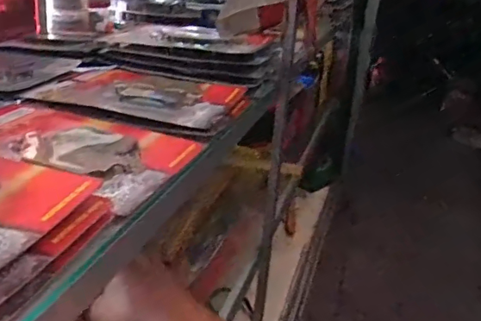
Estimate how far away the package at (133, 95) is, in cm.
43.5
